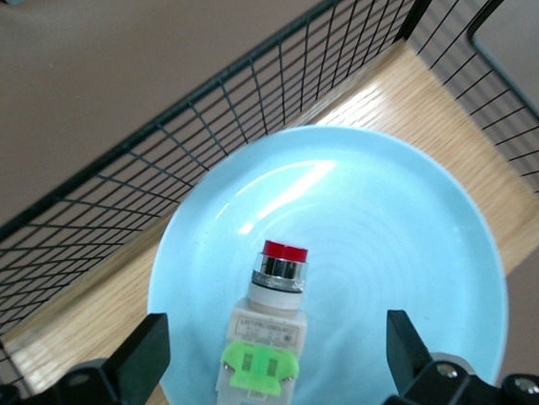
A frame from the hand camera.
Query: If you kept only the pixel columns with index below width / 2, would the part of the plate near (396, 237) still be visible?
Result: No
Query: Which half of the photo, right or left, would you crop off to get rid of the part of the plate near (396, 237)?
Result: Right
